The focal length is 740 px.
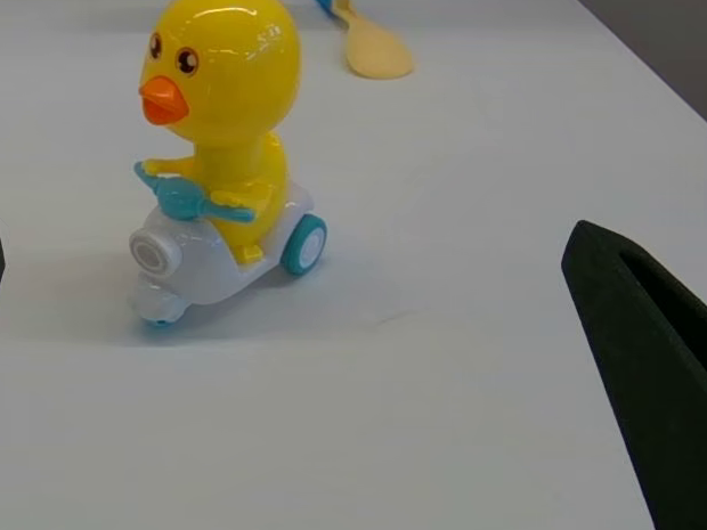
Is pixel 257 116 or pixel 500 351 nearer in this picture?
pixel 257 116

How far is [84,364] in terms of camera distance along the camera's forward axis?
253mm

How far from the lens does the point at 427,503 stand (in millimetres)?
225

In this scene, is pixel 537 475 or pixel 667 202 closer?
pixel 537 475

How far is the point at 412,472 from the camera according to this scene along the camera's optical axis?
0.764ft

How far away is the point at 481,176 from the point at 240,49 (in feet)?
0.591

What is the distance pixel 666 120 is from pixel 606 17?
0.249 meters

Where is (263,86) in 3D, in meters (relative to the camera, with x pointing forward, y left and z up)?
(0.230, 0.029, 0.056)

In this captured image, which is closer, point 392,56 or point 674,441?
point 674,441

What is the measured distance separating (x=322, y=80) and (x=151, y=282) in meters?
0.231

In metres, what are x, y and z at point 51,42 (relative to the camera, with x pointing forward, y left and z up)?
(0.474, 0.205, 0.152)

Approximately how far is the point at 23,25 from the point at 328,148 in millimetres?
273

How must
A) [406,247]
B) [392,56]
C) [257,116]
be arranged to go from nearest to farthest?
[257,116]
[406,247]
[392,56]

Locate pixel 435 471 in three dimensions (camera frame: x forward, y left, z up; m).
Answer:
(0.235, -0.024, -0.064)

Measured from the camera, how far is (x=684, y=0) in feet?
2.104

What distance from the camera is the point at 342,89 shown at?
442mm

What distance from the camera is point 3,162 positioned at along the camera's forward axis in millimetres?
354

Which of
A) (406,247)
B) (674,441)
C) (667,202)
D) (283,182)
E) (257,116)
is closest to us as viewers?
(674,441)

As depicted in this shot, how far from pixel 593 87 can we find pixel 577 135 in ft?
0.212

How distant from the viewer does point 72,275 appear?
0.290 metres

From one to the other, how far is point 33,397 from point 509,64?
0.357 metres

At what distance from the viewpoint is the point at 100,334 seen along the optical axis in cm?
26.5

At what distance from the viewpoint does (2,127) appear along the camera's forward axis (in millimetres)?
381
